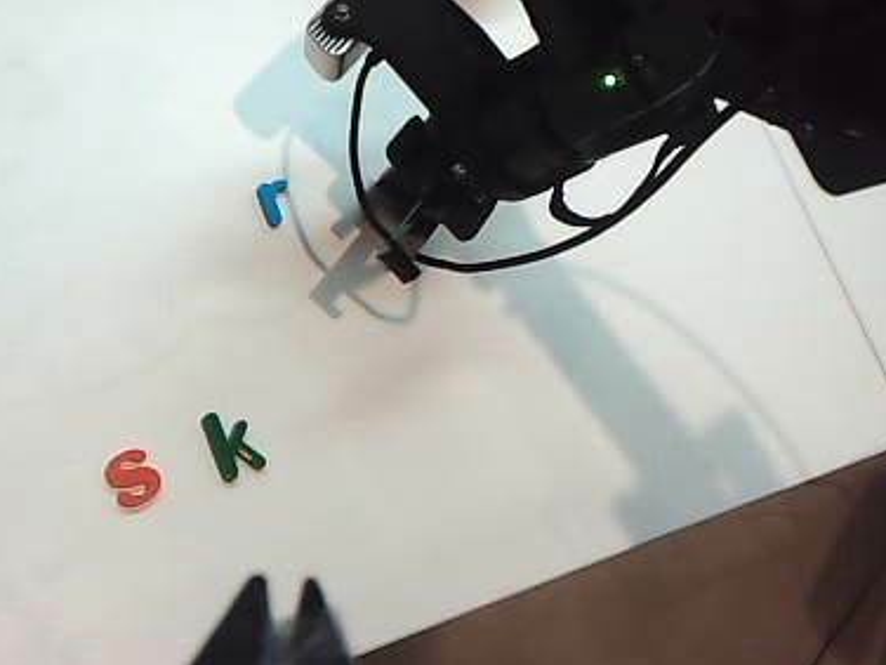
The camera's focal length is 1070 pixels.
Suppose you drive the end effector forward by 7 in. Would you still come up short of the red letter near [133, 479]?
yes
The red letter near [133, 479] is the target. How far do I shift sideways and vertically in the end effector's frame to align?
Shift 10.2 cm to the left and 25.5 cm down.
